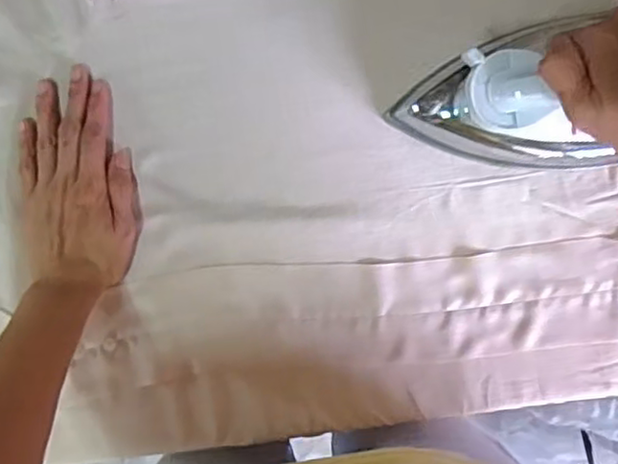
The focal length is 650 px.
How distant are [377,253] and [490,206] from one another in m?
0.097

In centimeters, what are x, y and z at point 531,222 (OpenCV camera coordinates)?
(17.6, -0.8, 52.7)

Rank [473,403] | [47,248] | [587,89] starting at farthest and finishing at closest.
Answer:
[473,403]
[47,248]
[587,89]

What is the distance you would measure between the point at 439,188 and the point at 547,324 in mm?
140

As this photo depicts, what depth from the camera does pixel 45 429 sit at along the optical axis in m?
0.412

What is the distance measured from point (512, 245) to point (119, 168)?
320 mm

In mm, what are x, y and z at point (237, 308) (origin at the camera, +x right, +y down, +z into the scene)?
(-59, 62, 528)

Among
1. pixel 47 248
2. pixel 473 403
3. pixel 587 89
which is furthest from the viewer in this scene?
pixel 473 403

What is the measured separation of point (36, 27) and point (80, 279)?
0.207 m

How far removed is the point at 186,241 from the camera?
522mm

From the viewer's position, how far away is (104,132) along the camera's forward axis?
502mm

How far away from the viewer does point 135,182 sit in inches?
20.18

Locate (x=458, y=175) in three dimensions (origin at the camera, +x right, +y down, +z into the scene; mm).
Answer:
(119, -46, 527)

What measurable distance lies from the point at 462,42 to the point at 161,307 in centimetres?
31.9

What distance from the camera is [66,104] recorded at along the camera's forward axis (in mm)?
499

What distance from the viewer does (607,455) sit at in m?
0.964

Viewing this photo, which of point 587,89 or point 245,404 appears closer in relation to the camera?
point 587,89

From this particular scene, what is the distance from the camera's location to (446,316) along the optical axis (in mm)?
534

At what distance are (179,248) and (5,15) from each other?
235 mm

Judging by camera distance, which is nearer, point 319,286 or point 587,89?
point 587,89

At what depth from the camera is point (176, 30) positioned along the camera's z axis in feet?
1.618

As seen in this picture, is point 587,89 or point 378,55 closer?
point 587,89

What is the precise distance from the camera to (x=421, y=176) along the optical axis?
1.725 feet
